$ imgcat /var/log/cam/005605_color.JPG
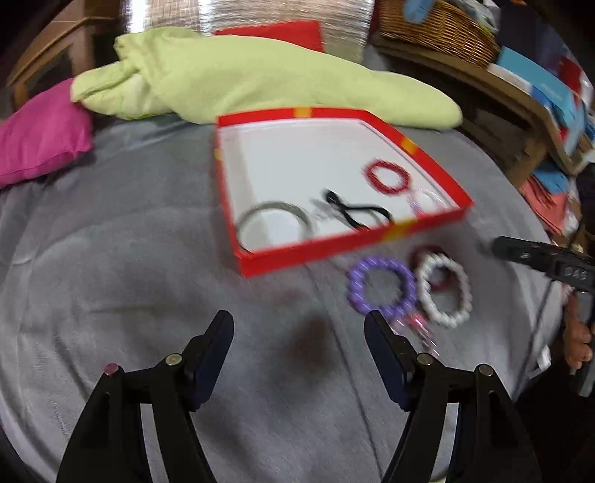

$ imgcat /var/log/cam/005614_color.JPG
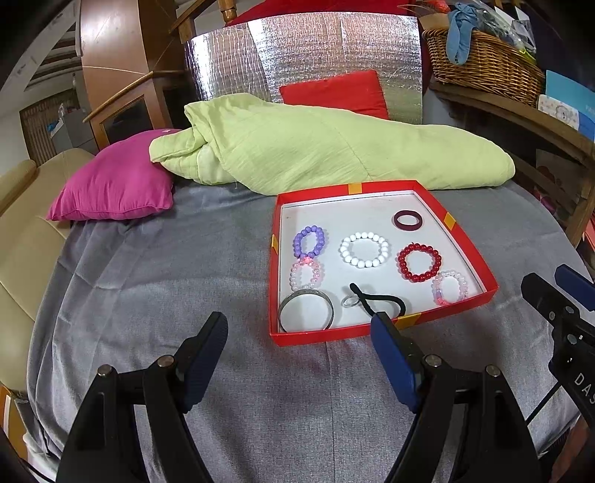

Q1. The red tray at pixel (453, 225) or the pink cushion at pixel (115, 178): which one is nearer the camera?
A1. the red tray

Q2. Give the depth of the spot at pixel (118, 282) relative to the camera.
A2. 34.8 centimeters

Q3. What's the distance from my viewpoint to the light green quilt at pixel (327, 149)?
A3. 39.6 centimeters

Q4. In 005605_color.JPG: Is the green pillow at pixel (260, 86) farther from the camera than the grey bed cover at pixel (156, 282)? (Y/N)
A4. Y

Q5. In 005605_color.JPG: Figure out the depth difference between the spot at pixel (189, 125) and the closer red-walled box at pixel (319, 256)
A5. 15.4 centimeters

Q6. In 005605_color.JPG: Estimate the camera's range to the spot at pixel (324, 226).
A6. 20.3 centimeters

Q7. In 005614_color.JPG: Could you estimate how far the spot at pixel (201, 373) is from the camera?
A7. 7.6 centimeters

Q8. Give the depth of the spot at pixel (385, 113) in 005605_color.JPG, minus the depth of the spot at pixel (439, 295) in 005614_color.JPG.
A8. 14.2 centimeters

